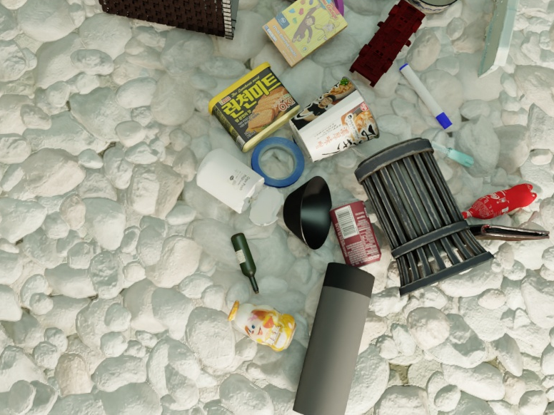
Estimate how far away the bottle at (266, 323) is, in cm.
106.9
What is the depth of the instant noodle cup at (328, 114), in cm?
114.2
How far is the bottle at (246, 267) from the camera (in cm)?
110.8
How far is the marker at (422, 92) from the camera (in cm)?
121.9
